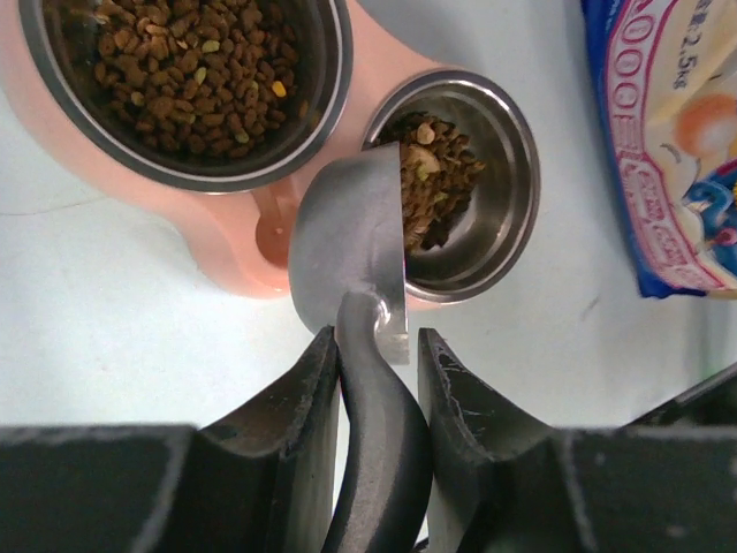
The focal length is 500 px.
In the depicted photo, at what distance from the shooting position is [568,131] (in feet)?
1.282

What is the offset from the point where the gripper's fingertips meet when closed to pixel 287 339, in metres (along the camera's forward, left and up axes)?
(0.163, 0.055, -0.021)

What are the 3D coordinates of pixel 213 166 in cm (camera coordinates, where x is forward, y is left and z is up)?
(23.9, 7.3, 5.2)

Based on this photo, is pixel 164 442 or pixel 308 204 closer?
pixel 164 442

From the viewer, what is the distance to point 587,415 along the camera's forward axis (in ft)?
1.541

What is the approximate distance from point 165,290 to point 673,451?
0.276 metres

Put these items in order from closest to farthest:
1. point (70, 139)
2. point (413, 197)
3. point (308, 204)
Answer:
point (308, 204) → point (70, 139) → point (413, 197)

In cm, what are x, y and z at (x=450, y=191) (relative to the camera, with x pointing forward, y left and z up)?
(32.7, -5.5, 5.6)

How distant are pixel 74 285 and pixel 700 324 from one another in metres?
0.595

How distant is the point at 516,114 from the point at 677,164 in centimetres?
11.8

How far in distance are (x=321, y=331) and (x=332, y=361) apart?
0.026 m

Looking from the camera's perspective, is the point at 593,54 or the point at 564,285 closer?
the point at 593,54

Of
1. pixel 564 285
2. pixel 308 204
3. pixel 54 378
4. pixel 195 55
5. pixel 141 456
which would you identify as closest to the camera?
pixel 141 456

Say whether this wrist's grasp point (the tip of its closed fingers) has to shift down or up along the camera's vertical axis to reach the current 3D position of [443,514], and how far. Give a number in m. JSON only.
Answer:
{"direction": "down", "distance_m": 0.026}

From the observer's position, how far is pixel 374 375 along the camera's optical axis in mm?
112

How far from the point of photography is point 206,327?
0.947ft

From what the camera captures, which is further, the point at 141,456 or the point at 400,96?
the point at 400,96

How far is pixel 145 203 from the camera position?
0.781ft

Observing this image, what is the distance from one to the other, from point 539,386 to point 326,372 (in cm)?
36.8

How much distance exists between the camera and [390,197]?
0.153m

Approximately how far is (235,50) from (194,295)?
0.131 metres

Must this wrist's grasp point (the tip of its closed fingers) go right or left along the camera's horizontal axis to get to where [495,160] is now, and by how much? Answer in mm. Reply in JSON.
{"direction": "right", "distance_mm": 80}

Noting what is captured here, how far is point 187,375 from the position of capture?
288 mm

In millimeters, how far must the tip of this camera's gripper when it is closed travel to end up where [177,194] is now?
127

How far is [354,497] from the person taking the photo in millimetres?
86

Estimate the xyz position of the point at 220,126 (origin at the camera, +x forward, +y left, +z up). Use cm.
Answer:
(24.2, 7.1, 7.3)

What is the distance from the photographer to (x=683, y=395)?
0.545 meters
